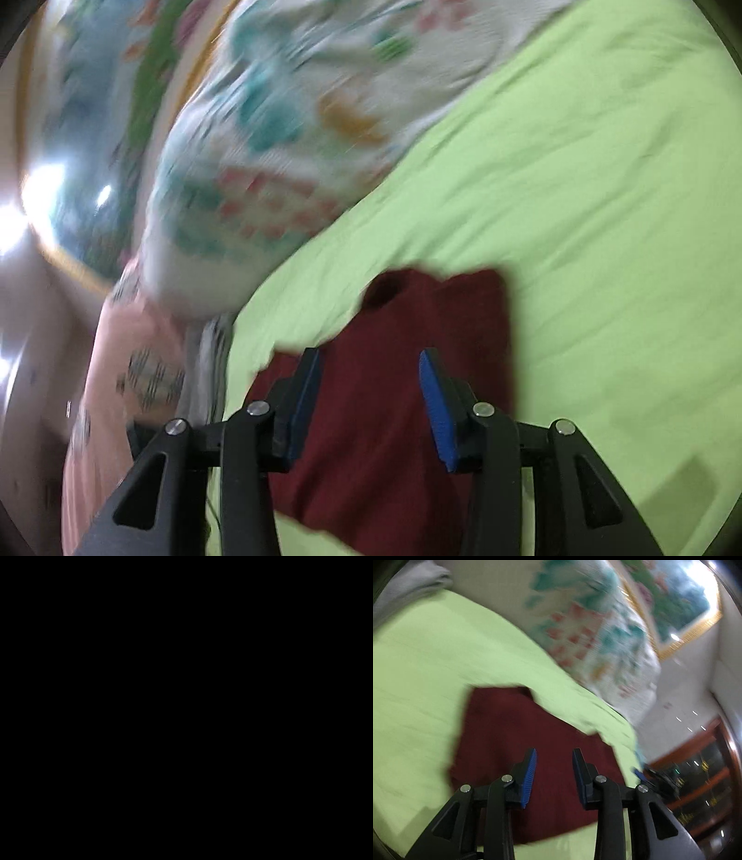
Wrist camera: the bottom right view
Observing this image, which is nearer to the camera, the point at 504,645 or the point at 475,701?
the point at 475,701

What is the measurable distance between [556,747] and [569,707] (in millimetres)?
185

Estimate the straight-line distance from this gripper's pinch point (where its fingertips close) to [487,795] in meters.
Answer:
0.08

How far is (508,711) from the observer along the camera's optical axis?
0.24 m

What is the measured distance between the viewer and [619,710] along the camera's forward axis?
829 millimetres

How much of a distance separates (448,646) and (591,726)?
0.49 meters

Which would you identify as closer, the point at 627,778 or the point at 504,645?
the point at 504,645

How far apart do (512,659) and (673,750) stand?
2.37 m

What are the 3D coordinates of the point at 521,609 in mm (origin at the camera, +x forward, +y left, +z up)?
(332, 99, 310)

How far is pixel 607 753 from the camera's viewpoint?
1.483 ft

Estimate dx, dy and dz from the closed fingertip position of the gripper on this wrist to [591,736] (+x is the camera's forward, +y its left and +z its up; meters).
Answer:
(0.304, -0.116, -0.036)

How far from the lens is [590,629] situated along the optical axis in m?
0.41

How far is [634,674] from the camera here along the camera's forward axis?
2.190ft

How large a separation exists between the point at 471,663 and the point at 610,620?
45.4 centimetres

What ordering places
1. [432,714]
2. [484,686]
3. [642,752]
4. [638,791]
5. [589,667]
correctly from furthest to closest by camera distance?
[642,752]
[589,667]
[484,686]
[432,714]
[638,791]

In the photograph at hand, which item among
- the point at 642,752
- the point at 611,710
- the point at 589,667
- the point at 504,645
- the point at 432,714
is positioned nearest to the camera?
the point at 432,714

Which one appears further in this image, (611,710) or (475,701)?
(611,710)

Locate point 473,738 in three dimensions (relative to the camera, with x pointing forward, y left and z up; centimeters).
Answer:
(17.9, 11.6, -3.4)

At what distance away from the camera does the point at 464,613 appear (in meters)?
0.23

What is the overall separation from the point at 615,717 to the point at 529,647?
59.4 cm

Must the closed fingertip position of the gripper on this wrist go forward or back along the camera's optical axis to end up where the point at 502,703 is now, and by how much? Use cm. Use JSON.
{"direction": "forward", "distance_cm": 11.1}

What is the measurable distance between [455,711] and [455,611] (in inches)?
10.31

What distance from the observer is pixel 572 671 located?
0.54m

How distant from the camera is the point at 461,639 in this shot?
0.715 feet

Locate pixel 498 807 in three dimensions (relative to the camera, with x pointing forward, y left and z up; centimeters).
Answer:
(5.4, 2.7, -4.4)

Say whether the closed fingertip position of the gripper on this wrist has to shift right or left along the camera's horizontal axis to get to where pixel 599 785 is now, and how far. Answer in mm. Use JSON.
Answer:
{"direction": "right", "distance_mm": 26}

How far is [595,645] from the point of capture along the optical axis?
1.521 ft
